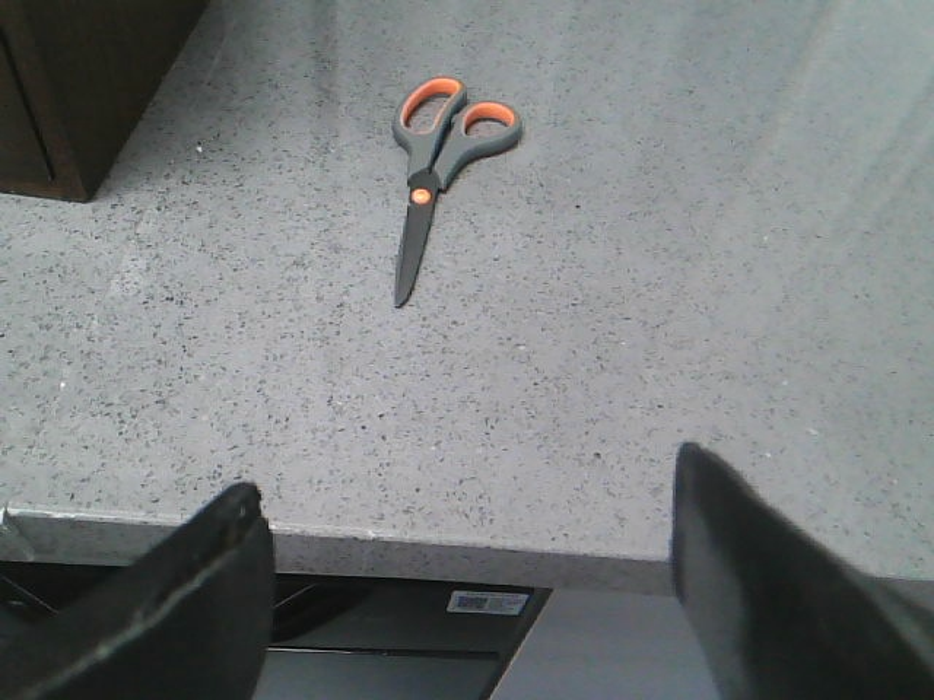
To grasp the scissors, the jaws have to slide left.
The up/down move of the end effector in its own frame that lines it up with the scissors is 0.022 meters up.
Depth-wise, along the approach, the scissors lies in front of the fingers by 0.349 meters.
